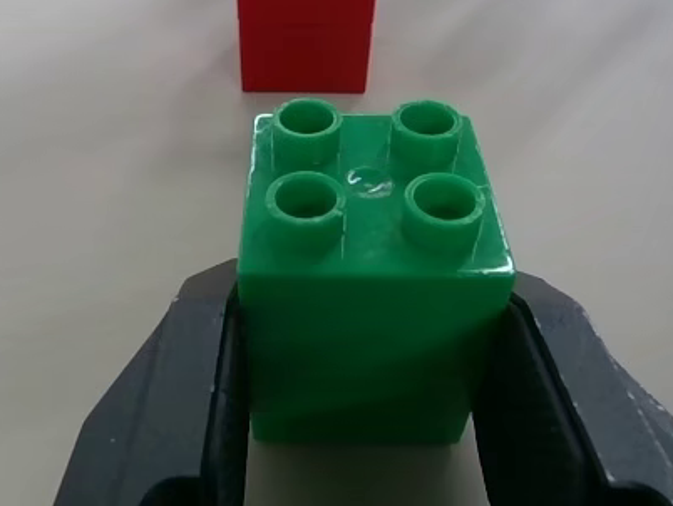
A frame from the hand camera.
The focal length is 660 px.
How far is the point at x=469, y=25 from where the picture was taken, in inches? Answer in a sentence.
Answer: From the lens, the point at x=469, y=25 is about 7.4in away.
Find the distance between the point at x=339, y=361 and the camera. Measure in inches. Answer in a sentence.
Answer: In camera coordinates, the point at x=339, y=361 has a depth of 3.2in.
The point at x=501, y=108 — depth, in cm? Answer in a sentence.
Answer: In this image, the depth of the point at x=501, y=108 is roughly 16.2cm.
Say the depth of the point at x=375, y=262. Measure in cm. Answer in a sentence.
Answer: The camera is separated from the point at x=375, y=262 by 7.3cm.
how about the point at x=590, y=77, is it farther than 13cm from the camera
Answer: yes
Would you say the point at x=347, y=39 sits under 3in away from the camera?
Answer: no
